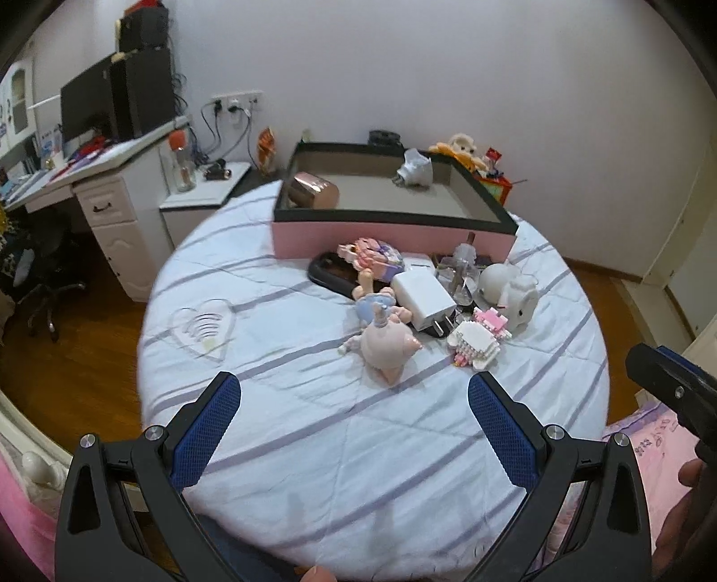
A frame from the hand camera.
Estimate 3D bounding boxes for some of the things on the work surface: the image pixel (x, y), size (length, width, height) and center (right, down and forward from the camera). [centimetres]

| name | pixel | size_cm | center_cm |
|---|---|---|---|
| white animal figurine | [387, 343] | [4.9, 3.3, 3.5] | [1.6, 4.2, 20.5] |

